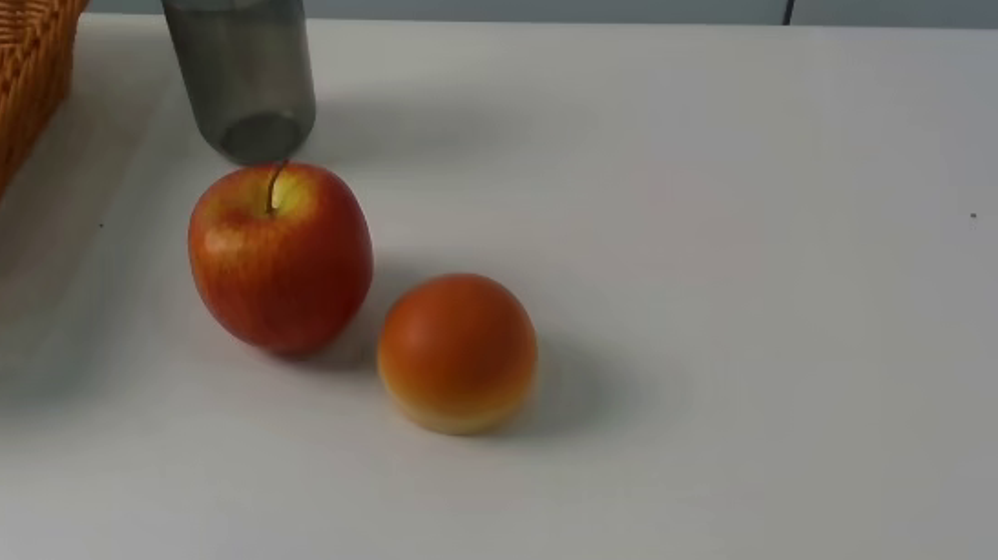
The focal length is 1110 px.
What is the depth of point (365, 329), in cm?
50.4
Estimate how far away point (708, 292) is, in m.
0.51
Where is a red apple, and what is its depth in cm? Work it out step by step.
Position in the image: (278, 236)
Edge pixels: (280, 166), (280, 352)
Apparent size = 352 - 166 = 186 px
Physical size: about 8.0 cm
Depth = focal length * physical size / apparent size = 1110 * 8.0 / 186 = 47.7 cm
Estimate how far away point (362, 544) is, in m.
0.43
